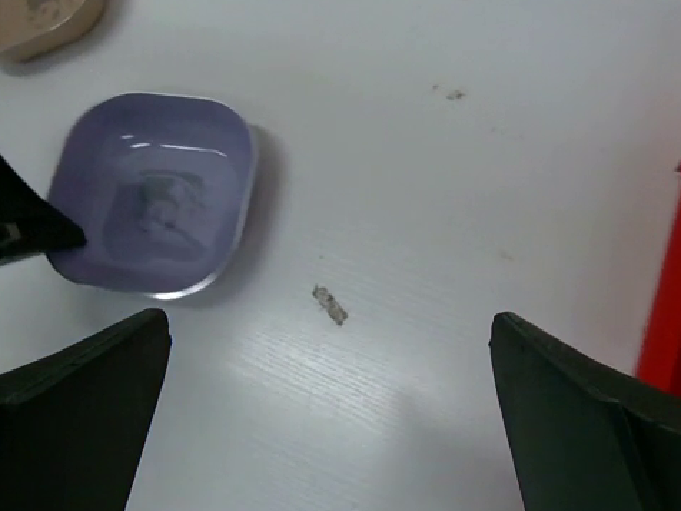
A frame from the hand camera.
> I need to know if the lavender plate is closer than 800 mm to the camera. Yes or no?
Yes.
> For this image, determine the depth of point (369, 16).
Approx. 419 mm.
